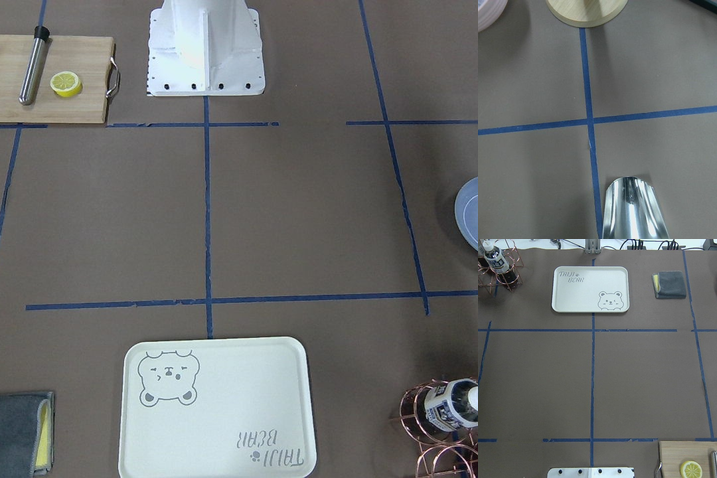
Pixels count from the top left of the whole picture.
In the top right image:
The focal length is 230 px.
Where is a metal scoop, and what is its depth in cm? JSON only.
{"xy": [633, 211], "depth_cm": 35.1}
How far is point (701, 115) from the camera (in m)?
0.363
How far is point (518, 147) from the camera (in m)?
0.390
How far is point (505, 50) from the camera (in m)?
0.401
